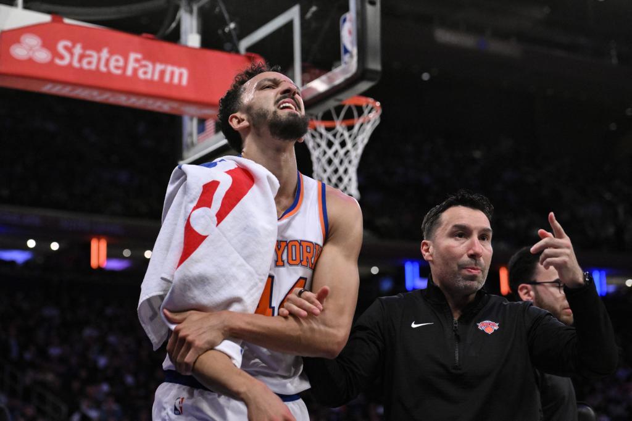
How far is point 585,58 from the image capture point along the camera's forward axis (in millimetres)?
17984

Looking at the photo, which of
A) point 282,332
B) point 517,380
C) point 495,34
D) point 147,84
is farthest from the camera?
point 495,34

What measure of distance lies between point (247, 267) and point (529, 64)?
16339 millimetres

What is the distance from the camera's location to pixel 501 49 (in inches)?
672

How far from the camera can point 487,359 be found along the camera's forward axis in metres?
2.95

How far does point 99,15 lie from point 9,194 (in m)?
9.46

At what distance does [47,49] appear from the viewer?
507 centimetres

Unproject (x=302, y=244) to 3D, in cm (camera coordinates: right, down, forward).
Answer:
(-5, 12, 261)

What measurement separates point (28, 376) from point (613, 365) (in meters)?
11.9

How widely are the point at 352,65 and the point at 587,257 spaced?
52.4 ft

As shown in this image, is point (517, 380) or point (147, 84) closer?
point (517, 380)

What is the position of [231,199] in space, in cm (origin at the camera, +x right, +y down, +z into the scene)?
(-27, -3, 238)

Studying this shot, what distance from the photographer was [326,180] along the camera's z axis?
8312 millimetres

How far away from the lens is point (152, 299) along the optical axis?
7.79 ft

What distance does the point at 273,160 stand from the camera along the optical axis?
2.76 meters

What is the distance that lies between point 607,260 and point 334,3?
53.3 ft

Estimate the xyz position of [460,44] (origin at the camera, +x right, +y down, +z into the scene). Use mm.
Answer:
(3222, -3705, 16781)

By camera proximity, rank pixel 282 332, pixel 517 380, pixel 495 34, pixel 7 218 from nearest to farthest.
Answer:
pixel 282 332
pixel 517 380
pixel 7 218
pixel 495 34

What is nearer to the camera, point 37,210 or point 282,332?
point 282,332

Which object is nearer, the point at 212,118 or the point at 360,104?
the point at 212,118

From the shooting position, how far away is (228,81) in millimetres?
5527

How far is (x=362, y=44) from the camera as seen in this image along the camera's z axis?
5.05 meters

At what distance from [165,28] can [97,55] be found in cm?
165
